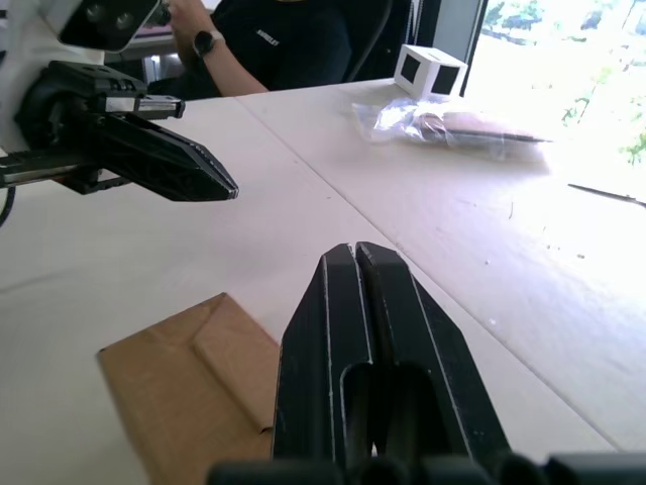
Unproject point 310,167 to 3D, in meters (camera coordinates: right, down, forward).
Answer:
(-0.016, -0.088, 0.480)

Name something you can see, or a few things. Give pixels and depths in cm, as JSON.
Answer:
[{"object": "box", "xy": [193, 378], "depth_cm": 15.9}]

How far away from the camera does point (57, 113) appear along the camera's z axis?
7.37 inches

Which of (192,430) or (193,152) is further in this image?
(193,152)

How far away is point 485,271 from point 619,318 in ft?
0.323

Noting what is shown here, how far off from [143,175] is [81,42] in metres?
0.068

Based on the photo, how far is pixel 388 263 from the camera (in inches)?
3.07

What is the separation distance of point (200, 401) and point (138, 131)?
13.2 cm

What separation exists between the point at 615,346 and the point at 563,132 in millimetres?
362

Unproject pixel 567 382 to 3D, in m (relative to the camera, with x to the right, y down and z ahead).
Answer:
(0.153, 0.089, 0.244)

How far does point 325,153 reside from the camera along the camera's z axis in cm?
51.0

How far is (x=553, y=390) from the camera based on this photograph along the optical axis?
0.787 ft

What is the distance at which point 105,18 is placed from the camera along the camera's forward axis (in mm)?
186

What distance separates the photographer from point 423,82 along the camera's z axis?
2.162 ft

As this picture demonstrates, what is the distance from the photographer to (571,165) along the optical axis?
0.500 m

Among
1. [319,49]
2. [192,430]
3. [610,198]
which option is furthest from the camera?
[319,49]

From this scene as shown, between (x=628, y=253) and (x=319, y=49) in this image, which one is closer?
(x=628, y=253)

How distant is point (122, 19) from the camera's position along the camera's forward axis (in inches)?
7.53
